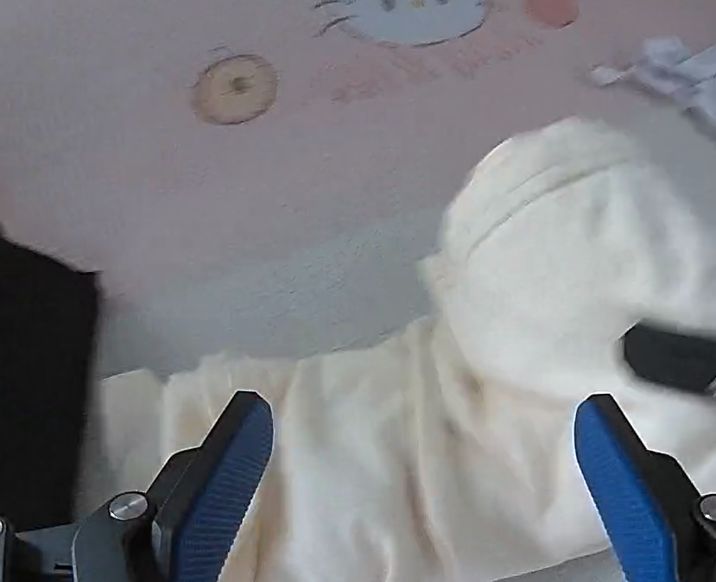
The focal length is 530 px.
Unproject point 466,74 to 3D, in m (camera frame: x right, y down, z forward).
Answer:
(0.096, -0.195, 0.447)

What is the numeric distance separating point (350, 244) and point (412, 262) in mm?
44

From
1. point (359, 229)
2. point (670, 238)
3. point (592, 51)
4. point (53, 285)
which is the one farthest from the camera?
point (592, 51)

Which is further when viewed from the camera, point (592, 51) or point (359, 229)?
point (592, 51)

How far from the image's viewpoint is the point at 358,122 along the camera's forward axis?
0.413m

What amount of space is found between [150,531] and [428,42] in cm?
47.5

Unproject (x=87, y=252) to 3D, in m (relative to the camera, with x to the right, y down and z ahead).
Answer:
(-0.198, -0.024, 0.352)

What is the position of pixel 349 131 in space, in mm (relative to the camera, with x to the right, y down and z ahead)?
(-8, -125, 408)

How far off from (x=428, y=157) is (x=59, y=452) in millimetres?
325

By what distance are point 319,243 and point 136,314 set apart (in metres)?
0.134

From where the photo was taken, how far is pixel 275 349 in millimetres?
317

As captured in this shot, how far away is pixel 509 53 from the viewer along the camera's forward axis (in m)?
0.467

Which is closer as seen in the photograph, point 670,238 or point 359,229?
point 670,238

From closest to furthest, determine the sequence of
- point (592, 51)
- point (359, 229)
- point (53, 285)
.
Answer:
point (53, 285) < point (359, 229) < point (592, 51)

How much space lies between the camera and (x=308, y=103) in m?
0.416

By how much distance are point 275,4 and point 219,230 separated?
211mm

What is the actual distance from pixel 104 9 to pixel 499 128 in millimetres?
363

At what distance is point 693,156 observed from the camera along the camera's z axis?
15.93 inches

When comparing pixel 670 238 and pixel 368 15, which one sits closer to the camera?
pixel 670 238

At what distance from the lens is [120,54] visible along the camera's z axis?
0.394 meters

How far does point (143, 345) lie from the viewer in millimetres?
324

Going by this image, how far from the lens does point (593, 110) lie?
1.430 ft

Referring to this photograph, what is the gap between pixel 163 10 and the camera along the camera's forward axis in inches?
15.51
